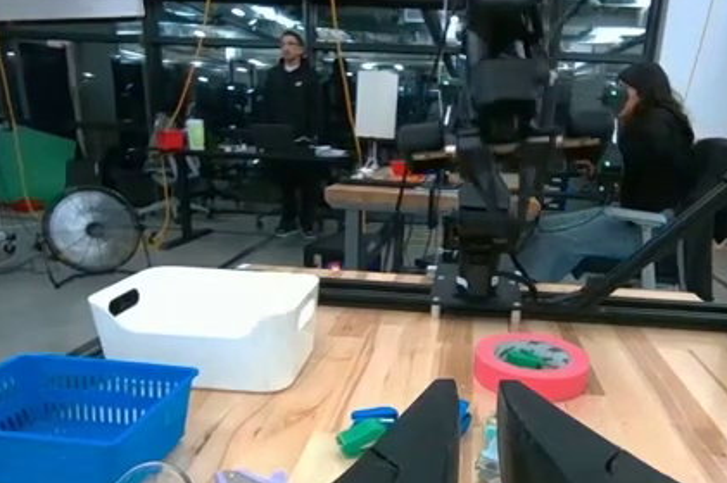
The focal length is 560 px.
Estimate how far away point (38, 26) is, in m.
4.479
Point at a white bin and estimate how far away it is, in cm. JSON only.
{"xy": [227, 344], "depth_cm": 50.3}
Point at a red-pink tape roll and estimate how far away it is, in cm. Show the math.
Location: (560, 383)
Edges: (476, 355), (588, 374)
Size in the image = sqrt((588 - 476)^2 + (374 - 355)^2) = 114 px
Actual size: about 11.2 cm
Distance = focal length * actual size / size in the image = 560 * 11.2 / 114 = 55.0 cm
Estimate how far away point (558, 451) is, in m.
0.075
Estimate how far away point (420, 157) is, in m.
0.521
